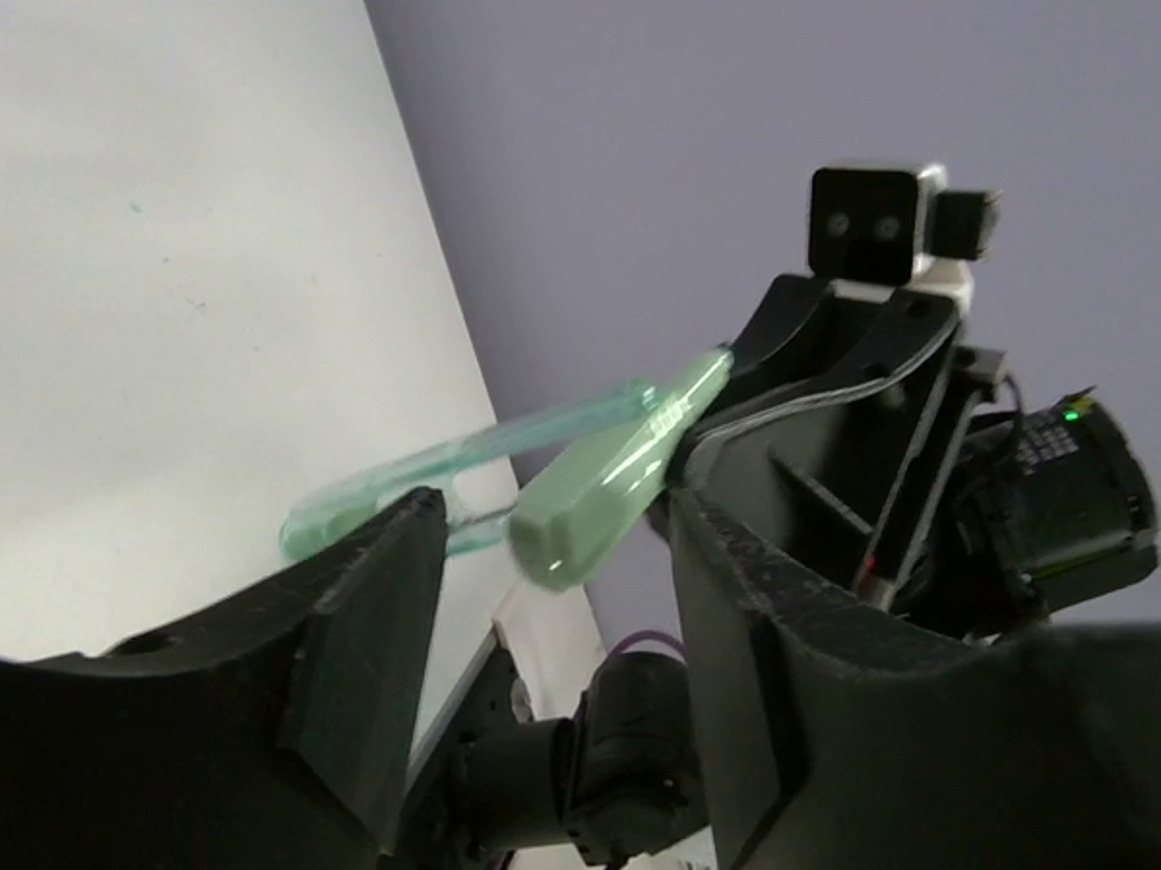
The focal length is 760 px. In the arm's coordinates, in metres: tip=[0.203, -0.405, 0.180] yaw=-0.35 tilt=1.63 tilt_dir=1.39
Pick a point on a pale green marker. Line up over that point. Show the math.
Pale green marker: at (586, 500)
Going straight down, the gripper lands at: (555, 498)
Offset right in the picture: about -0.001 m
Offset up in the picture: about -0.004 m
Picture right, in the arm's axes = (cos(yaw), sin(yaw)) = (cos(-0.35), sin(-0.35)) = (0.939, -0.343)
Picture up, in the arm's axes = (-sin(yaw), cos(yaw)) = (0.343, 0.939)
Move = offset right * picture right + offset up * picture up = -0.001 * (0.939, -0.343) + (-0.004) * (0.343, 0.939) = (-0.002, -0.003) m
Goal = tip + move = (0.203, -0.405) + (-0.002, -0.003) = (0.201, -0.408) m
Distance to move = sqrt((-0.002)^2 + (-0.003)^2) = 0.004 m
Lined up before the move (within 0.02 m)? 0.004 < 0.02, so yes
